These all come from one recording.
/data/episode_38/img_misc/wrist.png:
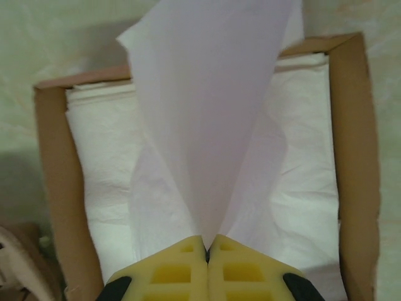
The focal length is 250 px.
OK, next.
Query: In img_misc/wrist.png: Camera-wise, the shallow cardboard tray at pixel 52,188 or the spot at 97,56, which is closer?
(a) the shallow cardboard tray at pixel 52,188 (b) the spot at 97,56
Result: a
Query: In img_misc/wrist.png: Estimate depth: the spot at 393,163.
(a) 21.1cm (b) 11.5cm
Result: a
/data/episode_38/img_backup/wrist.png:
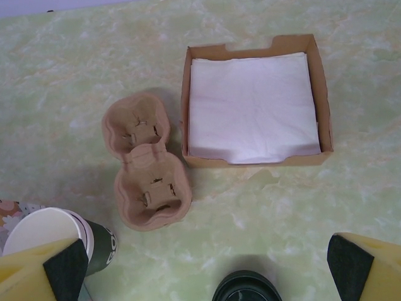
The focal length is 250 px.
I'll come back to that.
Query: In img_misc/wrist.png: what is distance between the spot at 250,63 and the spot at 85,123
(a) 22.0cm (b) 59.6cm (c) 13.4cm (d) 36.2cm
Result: c
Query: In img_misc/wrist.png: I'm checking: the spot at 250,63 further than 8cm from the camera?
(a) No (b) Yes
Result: b
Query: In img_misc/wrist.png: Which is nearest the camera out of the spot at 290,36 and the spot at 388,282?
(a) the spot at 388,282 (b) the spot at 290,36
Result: b
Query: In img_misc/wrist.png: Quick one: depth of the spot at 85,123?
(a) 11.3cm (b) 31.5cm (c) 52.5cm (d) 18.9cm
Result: d
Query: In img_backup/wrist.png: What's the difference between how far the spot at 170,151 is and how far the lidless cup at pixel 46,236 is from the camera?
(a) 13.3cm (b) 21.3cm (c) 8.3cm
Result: a
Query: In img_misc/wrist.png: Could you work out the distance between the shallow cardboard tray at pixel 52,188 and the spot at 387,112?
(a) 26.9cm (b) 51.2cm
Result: a
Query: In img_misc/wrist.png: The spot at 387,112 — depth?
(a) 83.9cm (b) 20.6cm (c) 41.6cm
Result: b
